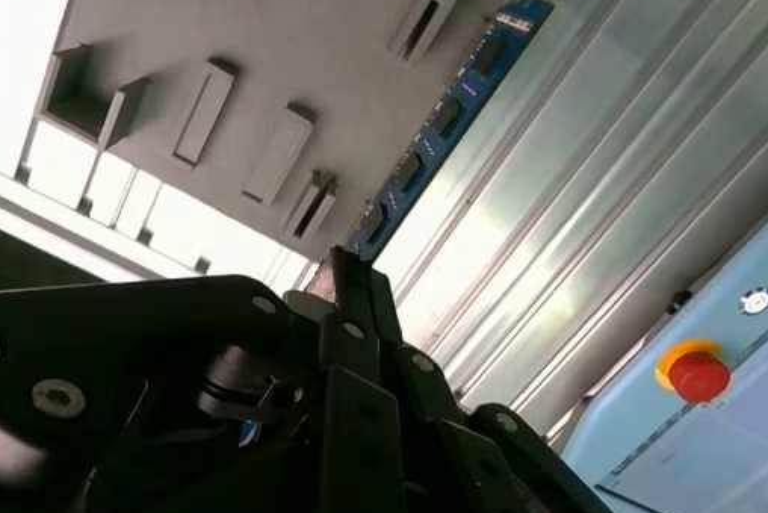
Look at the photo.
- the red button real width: 30 mm.
